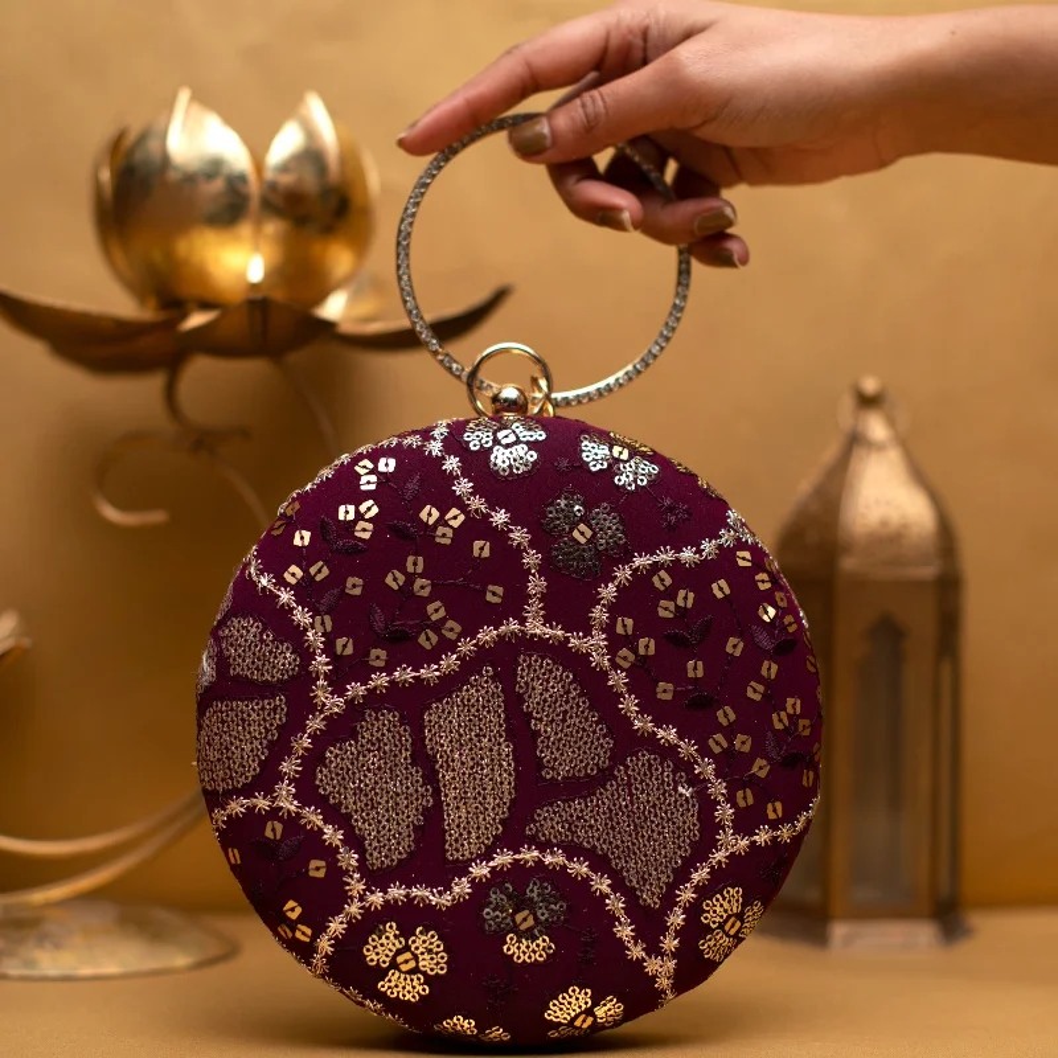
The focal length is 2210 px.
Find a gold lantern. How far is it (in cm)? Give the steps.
Pixel: (878, 696)
Opposite edges: (874, 378), (882, 942)
Size in pixels = √((882 - 874)² + (942 - 378)²) = 564 px
Physical size ≈ 21.3 cm
Depth = focal length × physical size / size in pixels = 2210 × 21.3 / 564 = 83.5 cm
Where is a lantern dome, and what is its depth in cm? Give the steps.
Pixel: (868, 505)
Opposite edges: (868, 577), (870, 376)
Size in pixels = √((870 - 868)² + (577 - 376)²) = 201 px
Physical size ≈ 7.6 cm
Depth = focal length × physical size / size in pixels = 2210 × 7.6 / 201 = 83.6 cm
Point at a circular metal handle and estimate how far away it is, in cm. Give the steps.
Pixel: (434, 339)
Opposite edges: (402, 214), (664, 347)
Size in pixels = √((664 - 402)² + (347 - 214)²) = 294 px
Physical size ≈ 9.4 cm
Depth = focal length × physical size / size in pixels = 2210 × 9.4 / 294 = 70.7 cm
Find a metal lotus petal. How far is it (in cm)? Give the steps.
Pixel: (187, 208)
Opposite edges: (181, 89), (189, 303)
Size in pixels = √((189 - 181)² + (303 - 89)²) = 214 px
Physical size ≈ 7.5 cm
Depth = focal length × physical size / size in pixels = 2210 × 7.5 / 214 = 77.5 cm
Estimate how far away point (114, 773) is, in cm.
86.0
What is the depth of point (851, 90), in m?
0.74
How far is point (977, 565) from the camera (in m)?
0.90
